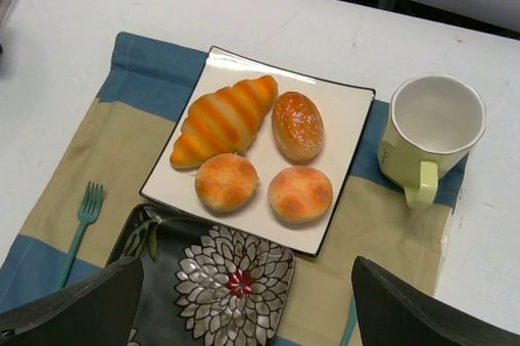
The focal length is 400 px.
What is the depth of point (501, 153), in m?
0.456
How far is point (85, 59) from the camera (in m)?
0.551
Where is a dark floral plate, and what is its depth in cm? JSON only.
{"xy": [216, 286], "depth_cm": 42.7}
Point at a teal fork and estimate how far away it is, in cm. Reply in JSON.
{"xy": [93, 197], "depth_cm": 47.5}
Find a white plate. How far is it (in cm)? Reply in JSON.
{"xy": [342, 104], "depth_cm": 47.1}
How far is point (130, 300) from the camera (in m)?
0.139
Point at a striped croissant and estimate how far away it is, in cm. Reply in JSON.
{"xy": [223, 120], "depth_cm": 43.7}
